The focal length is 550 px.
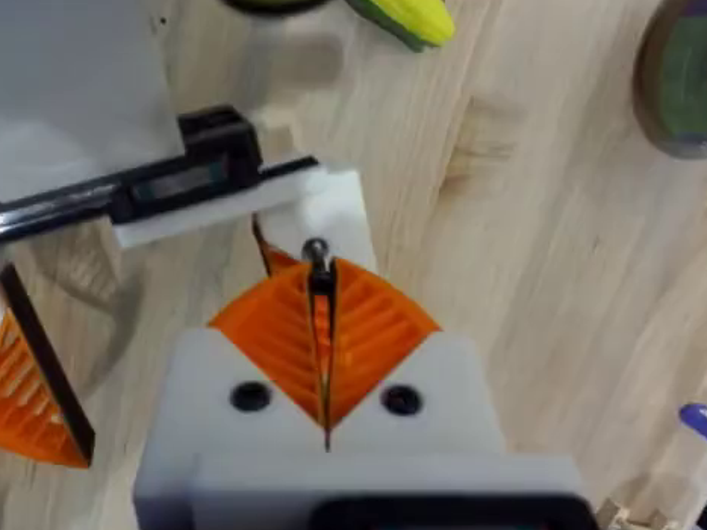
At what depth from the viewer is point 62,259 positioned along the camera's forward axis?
0.36 m

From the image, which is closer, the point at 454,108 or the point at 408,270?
the point at 454,108

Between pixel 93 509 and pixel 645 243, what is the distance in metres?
0.50

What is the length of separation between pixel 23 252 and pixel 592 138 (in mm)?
415

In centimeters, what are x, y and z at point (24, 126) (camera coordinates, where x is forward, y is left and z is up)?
(11.7, 7.3, 3.1)

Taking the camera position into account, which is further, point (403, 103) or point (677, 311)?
point (677, 311)

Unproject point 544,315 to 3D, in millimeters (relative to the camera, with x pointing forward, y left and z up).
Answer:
(477, -158, -42)

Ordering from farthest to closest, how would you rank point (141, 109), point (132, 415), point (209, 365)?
point (132, 415)
point (209, 365)
point (141, 109)

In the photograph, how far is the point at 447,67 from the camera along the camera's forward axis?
1.251 ft

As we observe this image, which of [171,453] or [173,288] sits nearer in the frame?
[171,453]

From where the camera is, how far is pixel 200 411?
0.480 ft

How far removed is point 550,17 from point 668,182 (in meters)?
0.17

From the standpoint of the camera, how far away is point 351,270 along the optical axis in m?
0.20

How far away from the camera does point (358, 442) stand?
13.2 cm

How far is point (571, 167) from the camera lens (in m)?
0.43

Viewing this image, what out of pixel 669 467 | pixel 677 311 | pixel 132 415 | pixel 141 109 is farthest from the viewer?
pixel 669 467

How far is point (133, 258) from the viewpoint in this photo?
1.208 feet

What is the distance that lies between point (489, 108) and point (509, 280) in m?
0.14

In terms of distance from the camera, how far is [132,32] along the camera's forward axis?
0.10 metres

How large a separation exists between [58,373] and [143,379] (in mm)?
194

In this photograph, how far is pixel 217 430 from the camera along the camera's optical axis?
14.1 cm

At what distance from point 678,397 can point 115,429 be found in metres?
0.51

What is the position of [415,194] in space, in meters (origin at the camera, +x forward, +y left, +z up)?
(0.408, -0.045, 0.051)
